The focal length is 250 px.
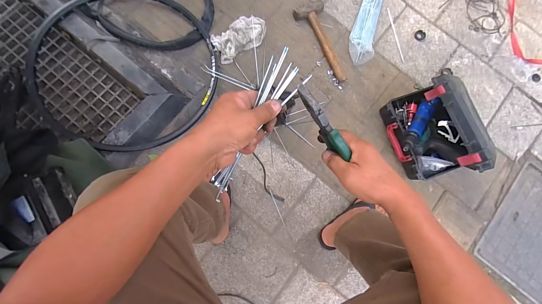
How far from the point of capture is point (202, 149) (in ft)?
1.011

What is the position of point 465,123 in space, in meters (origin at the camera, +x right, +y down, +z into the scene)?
(0.499, -0.074, 0.654)

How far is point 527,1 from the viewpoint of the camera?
0.970 m

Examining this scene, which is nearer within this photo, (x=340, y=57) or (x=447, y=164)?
(x=447, y=164)

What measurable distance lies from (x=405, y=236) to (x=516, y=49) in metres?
1.051

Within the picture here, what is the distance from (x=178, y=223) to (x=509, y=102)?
3.884 ft

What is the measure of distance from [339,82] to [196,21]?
21.51 inches

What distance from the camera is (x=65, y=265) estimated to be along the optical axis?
0.785ft

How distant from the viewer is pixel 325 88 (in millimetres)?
901

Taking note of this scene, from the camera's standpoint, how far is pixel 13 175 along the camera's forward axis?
52.7 cm

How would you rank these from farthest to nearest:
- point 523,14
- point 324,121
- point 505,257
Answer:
point 523,14
point 505,257
point 324,121

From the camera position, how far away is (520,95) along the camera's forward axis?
93.3 centimetres

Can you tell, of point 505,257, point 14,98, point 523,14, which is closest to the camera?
point 14,98

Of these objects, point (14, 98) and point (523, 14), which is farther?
point (523, 14)

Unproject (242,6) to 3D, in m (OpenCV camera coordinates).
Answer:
(-0.104, -0.535, 0.918)

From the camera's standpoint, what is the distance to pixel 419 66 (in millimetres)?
926

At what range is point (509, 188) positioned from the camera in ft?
2.984

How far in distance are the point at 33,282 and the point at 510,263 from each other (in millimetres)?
1252

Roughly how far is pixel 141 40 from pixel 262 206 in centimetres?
67.8

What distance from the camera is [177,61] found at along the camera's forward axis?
86.1 centimetres

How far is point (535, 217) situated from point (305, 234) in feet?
2.709

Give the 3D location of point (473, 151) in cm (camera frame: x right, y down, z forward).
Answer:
(51.3, -0.1, 64.6)

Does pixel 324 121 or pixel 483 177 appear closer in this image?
pixel 324 121
